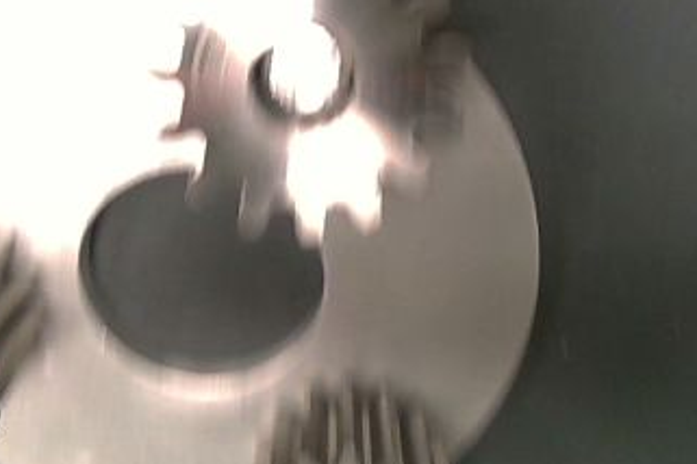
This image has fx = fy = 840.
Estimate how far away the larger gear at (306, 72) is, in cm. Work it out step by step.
Physical span ≈ 4.3 cm
Endpoints: (187, 32), (452, 122)
Span in the image = √((452 - 187)² + (122 - 32)²) = 280 px
Depth = focal length · physical span / span in the image = 840 · 4.3 / 280 = 12.9 cm
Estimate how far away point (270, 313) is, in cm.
18.1
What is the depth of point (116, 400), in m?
0.18
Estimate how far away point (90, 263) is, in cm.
17.7
